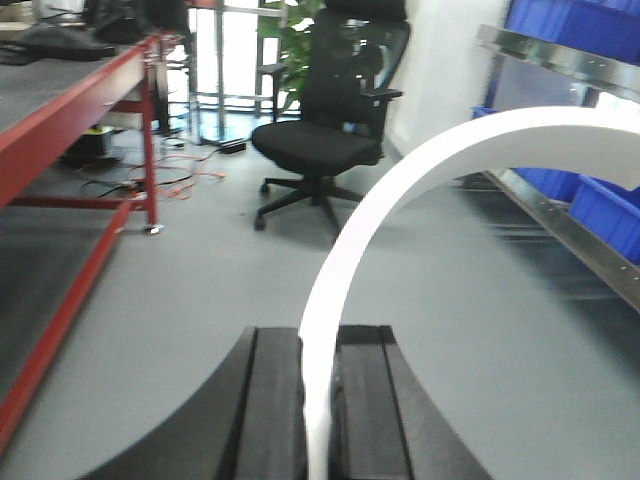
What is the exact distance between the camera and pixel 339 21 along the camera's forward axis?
92.22 inches

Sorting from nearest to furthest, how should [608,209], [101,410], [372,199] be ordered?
[372,199]
[101,410]
[608,209]

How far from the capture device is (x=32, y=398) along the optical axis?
133.0 centimetres

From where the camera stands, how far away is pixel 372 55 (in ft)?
7.578

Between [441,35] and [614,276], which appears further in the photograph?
[441,35]

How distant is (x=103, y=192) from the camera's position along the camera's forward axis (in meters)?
2.484

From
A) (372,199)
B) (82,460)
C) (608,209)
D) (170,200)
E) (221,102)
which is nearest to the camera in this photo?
(372,199)

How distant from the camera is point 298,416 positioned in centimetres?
8.1

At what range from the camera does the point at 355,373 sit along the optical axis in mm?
88

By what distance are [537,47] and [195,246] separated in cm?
163.1

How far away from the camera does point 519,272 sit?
6.955ft

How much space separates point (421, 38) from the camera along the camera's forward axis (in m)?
2.755

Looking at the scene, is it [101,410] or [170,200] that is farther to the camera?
[170,200]

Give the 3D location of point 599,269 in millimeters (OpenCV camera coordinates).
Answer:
(930, 165, 1599)

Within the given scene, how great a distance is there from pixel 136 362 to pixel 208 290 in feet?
1.339

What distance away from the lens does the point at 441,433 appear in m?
0.076

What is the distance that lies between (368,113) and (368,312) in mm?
943

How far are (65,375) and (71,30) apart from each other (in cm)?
103.9

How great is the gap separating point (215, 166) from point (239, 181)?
0.259m

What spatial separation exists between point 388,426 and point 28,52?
1.581 m

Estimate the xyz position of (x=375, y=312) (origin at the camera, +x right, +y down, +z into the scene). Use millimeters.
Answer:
(242, 340, 1782)

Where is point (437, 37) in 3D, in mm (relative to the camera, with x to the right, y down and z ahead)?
(675, -942, 2605)

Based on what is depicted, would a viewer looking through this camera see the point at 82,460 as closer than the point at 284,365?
No
